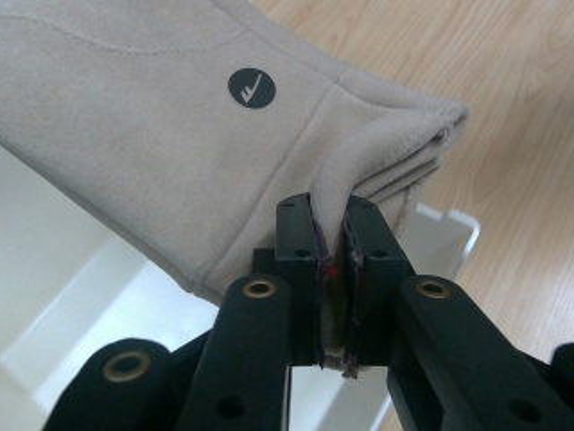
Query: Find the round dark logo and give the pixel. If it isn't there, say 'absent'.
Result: (253, 87)
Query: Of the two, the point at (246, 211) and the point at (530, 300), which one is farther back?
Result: the point at (530, 300)
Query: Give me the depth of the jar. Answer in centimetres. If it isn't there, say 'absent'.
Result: absent
